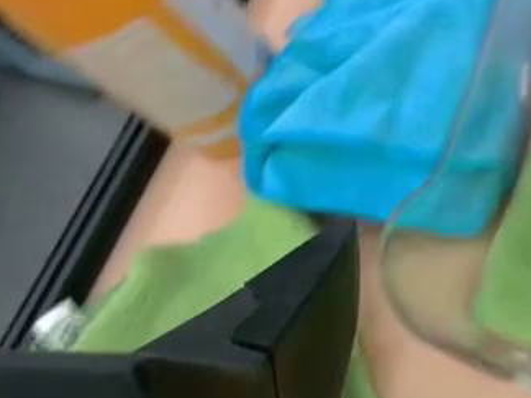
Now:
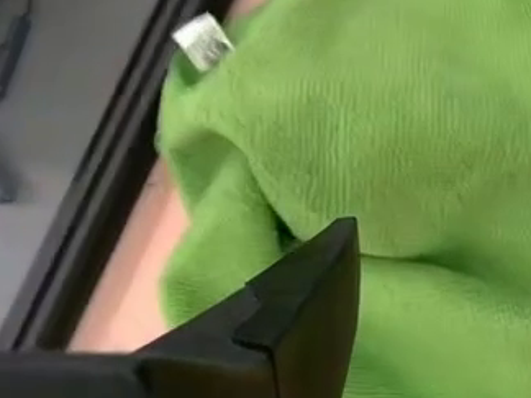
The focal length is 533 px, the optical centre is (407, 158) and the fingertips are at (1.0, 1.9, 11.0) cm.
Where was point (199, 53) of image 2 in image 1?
[54, 337]
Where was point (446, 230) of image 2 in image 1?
out of view
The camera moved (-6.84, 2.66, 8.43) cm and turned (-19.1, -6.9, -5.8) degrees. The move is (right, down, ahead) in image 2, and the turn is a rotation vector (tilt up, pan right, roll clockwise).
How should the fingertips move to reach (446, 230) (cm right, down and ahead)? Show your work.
In image 1: out of view, so can't triangulate
Depth by eye ≈ 17.6 cm
Right of the camera = (x - centre x) × depth / focal length = (446 - 407) × 17.6 / 533 = 1.3 cm
Down from the camera = (y - centre y) × depth / focal length = (230 - 158) × 17.6 / 533 = 2.4 cm
Offset = (right, down, depth) - fingertips = (1.3, 2.4, 17.6) - (1.0, 1.9, 11.0) = (0.3, 0.5, 6.6) cm
Between the fingers? no
